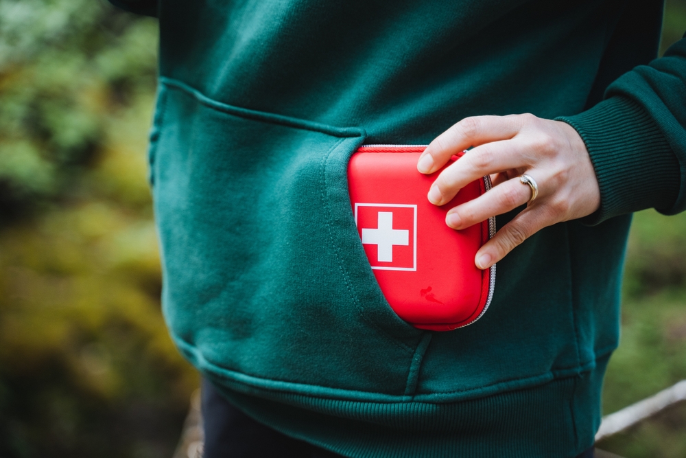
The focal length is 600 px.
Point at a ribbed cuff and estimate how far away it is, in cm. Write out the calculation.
Location: (626, 158)
Endpoints: (601, 101), (649, 207)
Span in pixels = sqrt((649 - 601)^2 + (207 - 101)^2) = 116 px
Actual span: about 7.2 cm
Distance from the camera = focal length * actual span / span in pixels = 600 * 7.2 / 116 = 37.2 cm
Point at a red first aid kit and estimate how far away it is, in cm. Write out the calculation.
Location: (419, 239)
Endpoints: (367, 146), (466, 325)
Span in pixels = sqrt((466 - 367)^2 + (325 - 146)^2) = 205 px
Actual span: about 12.8 cm
Distance from the camera = focal length * actual span / span in pixels = 600 * 12.8 / 205 = 37.5 cm
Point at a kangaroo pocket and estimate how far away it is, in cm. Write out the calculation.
Location: (269, 253)
Endpoints: (170, 80), (354, 396)
Span in pixels = sqrt((354 - 170)^2 + (396 - 80)^2) = 366 px
Actual span: about 25.6 cm
Distance from the camera = focal length * actual span / span in pixels = 600 * 25.6 / 366 = 42.0 cm
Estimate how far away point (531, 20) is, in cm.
39.5
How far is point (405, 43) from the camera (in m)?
0.392
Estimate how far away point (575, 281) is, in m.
0.412
